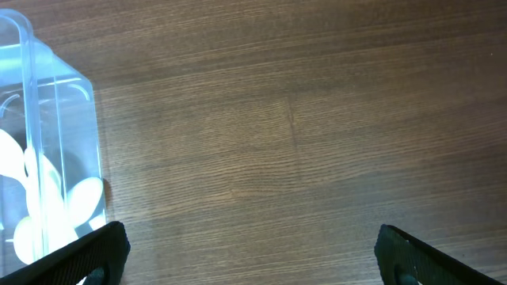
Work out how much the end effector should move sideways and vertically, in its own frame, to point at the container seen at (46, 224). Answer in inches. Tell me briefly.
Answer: It's 5.7 in to the left and 2.2 in down.
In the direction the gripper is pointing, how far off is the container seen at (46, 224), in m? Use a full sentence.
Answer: The container seen at (46, 224) lies ahead of the gripper tips, along the gripper axis, by 0.065 m.
